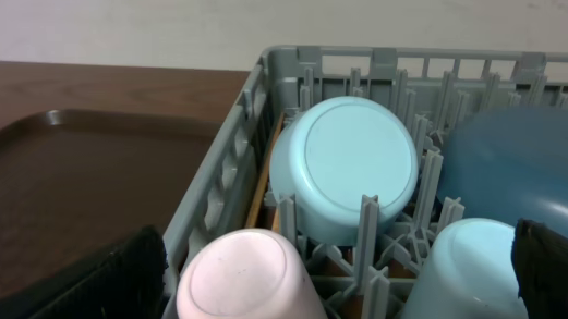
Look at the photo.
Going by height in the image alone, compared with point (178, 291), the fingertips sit higher.
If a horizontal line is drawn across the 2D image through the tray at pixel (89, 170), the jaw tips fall below it.
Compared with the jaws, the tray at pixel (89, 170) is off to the left.
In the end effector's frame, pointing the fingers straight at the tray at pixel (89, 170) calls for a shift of 26.0 centimeters to the left and 13.1 centimeters down.
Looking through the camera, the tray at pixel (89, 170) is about 37.7 centimeters away.
